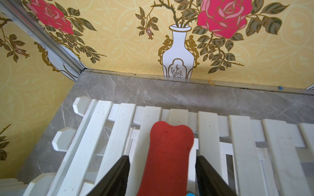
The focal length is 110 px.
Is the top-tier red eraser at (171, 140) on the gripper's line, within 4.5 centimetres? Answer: Yep
